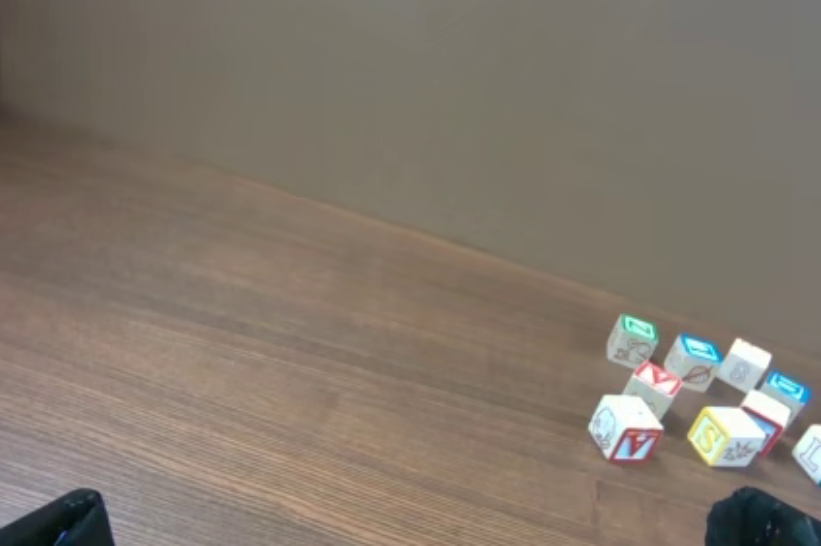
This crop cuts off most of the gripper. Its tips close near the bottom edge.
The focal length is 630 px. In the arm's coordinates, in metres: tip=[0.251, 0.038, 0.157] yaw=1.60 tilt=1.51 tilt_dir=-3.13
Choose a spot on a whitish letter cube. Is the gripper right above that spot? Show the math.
Whitish letter cube: at (624, 426)
Where the gripper would land: below the image
Gap right in the image ~ 0.167 m
Gap up in the image ~ 0.230 m
Image right, in the arm's axes = (cos(yaw), sin(yaw)) = (cos(1.60), sin(1.60)) = (-0.029, 1.000)
Image up, in the arm's axes = (-sin(yaw), cos(yaw)) = (-1.000, -0.029)
Move = gap right * image right + gap up * image up = 0.167 * (-0.029, 1.000) + 0.230 * (-1.000, -0.029) = (-0.235, 0.160) m
Target = tip + move = (0.251, 0.038) + (-0.235, 0.160) = (0.016, 0.198) m
Length of the move = sqrt((-0.235)**2 + 0.160**2) = 0.284 m
Lined up (within 0.02 m)? 0.284 >= 0.02, so no
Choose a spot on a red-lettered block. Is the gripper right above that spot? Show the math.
Red-lettered block: at (655, 384)
Where the gripper would land: below the image
Gap right in the image ~ 0.204 m
Gap up in the image ~ 0.282 m
Image right, in the arm's axes = (cos(yaw), sin(yaw)) = (cos(1.60), sin(1.60)) = (-0.029, 1.000)
Image up, in the arm's axes = (-sin(yaw), cos(yaw)) = (-1.000, -0.029)
Move = gap right * image right + gap up * image up = 0.204 * (-0.029, 1.000) + 0.282 * (-1.000, -0.029) = (-0.288, 0.196) m
Target = tip + move = (0.251, 0.038) + (-0.288, 0.196) = (-0.037, 0.234) m
Length of the move = sqrt((-0.288)**2 + 0.196**2) = 0.348 m
Lined up (within 0.02 m)? 0.348 >= 0.02, so no
